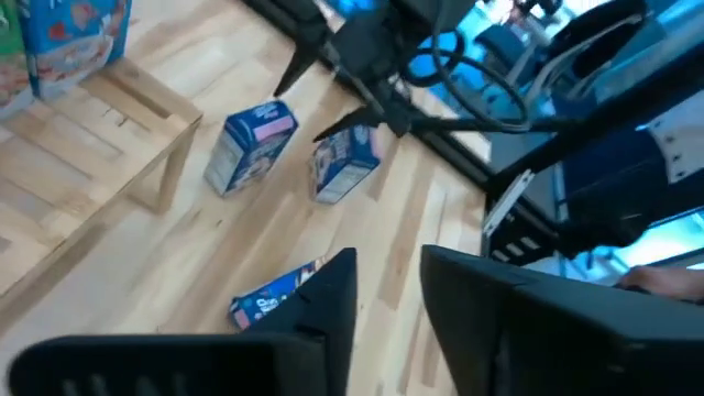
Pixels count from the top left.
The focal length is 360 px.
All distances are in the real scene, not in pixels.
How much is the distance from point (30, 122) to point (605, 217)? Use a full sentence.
The distance separating point (30, 122) and point (605, 217) is roughly 0.947 m.
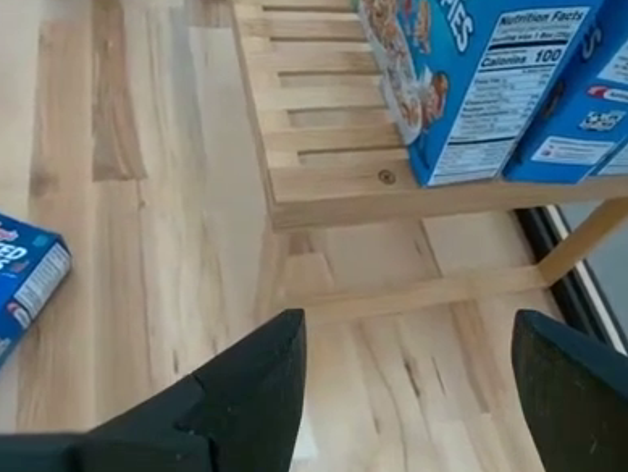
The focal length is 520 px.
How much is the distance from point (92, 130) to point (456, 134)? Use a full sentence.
The distance separating point (92, 130) and point (456, 134) is roughly 0.339 m.
